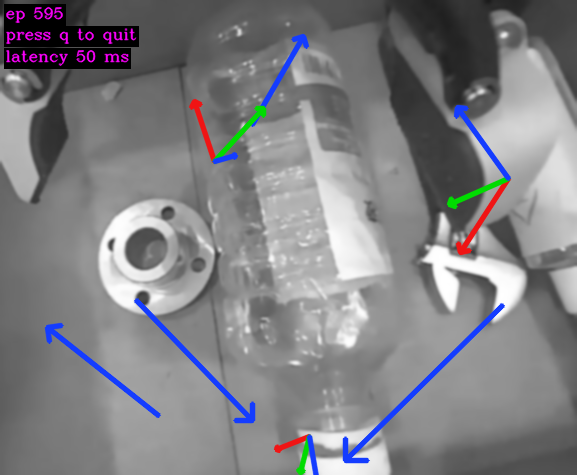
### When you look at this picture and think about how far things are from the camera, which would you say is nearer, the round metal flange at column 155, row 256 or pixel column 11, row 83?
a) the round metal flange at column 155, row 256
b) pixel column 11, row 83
b)

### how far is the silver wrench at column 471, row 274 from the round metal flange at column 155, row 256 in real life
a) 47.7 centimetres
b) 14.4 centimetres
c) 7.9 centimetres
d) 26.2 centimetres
b)

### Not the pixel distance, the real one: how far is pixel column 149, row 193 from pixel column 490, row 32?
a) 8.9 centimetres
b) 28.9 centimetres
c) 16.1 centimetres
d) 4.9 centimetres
c)

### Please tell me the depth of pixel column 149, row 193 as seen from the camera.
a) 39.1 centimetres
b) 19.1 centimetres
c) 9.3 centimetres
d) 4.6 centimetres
b)

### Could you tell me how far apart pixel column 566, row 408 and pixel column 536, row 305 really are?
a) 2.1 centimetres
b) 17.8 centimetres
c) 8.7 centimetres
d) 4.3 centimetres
d)

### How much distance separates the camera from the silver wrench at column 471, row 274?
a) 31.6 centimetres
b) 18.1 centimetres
b)

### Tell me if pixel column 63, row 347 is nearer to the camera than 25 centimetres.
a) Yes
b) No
a)

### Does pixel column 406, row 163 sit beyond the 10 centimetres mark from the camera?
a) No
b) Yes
b)

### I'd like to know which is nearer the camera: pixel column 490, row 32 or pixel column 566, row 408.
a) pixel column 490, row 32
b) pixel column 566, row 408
a)

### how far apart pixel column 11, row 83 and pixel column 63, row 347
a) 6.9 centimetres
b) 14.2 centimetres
b)

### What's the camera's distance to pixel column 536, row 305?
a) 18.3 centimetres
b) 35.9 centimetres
a)

